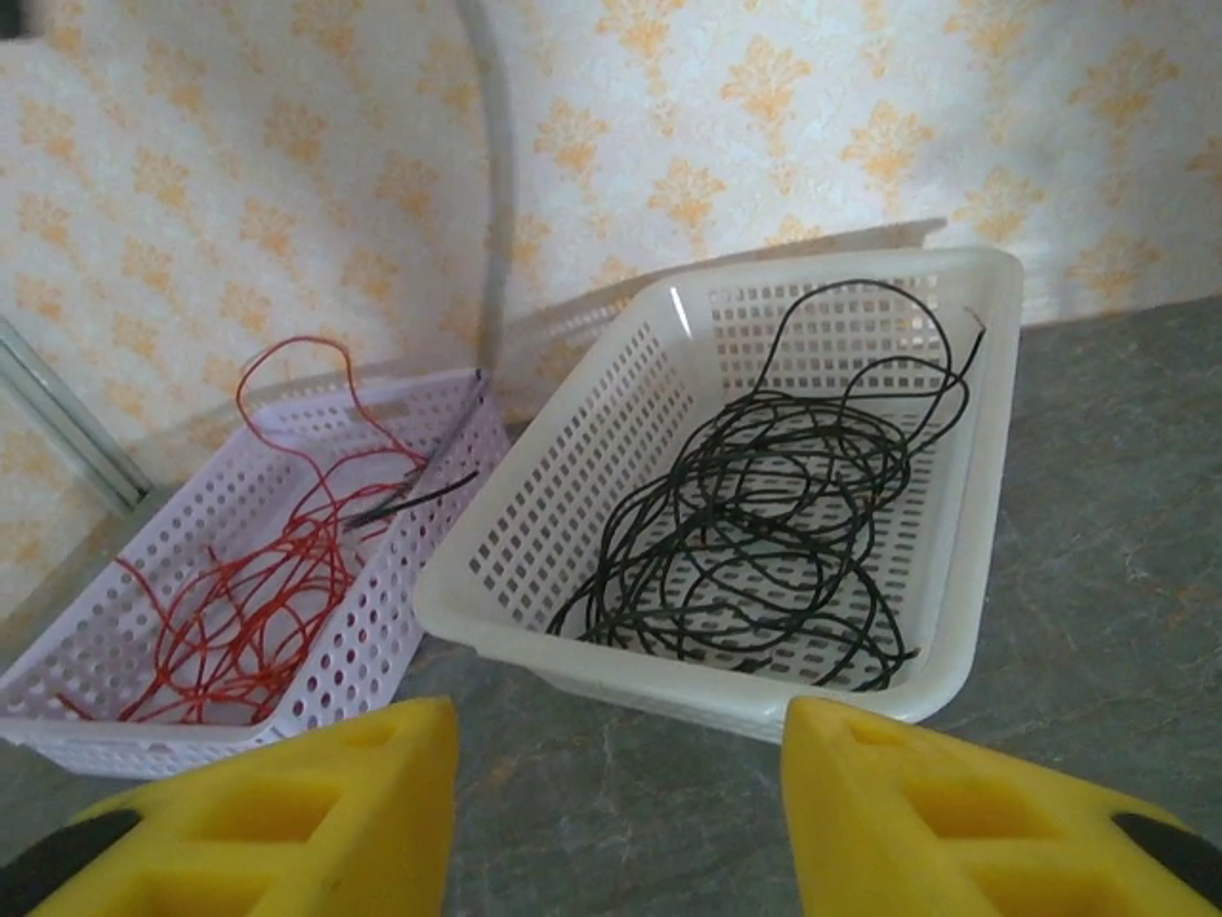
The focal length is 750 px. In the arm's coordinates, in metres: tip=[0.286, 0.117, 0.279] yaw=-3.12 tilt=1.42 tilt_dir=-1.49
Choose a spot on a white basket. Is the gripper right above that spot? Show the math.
White basket: pixel (631, 661)
Spot straight below the gripper: below the picture
Gap right in the picture ~ -0.049 m
Gap up in the picture ~ 0.142 m
Picture right, in the arm's axes = (cos(yaw), sin(yaw)) = (cos(-3.12), sin(-3.12)) = (-1.000, -0.022)
Picture up, in the arm's axes = (-sin(yaw), cos(yaw)) = (0.022, -1.000)
Move = gap right * picture right + gap up * picture up = -0.049 * (-1.000, -0.022) + 0.142 * (0.022, -1.000) = (0.052, -0.141) m
Target = tip + move = (0.286, 0.117) + (0.052, -0.141) = (0.338, -0.024) m
Distance to move = sqrt(0.052**2 + (-0.141)**2) = 0.150 m
Lined up (within 0.02 m)? 0.150 >= 0.02, so no
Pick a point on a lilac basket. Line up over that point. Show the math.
Lilac basket: pixel (394, 575)
Spot straight below the gripper: below the picture
Gap right in the picture ~ -0.223 m
Gap up in the picture ~ 0.290 m
Picture right, in the arm's axes = (cos(yaw), sin(yaw)) = (cos(-3.12), sin(-3.12)) = (-1.000, -0.022)
Picture up, in the arm's axes = (-sin(yaw), cos(yaw)) = (0.022, -1.000)
Move = gap right * picture right + gap up * picture up = -0.223 * (-1.000, -0.022) + 0.290 * (0.022, -1.000) = (0.229, -0.285) m
Target = tip + move = (0.286, 0.117) + (0.229, -0.285) = (0.515, -0.168) m
Distance to move = sqrt(0.229**2 + (-0.285)**2) = 0.366 m
Lined up already (within 0.02 m)? 0.366 >= 0.02, so no
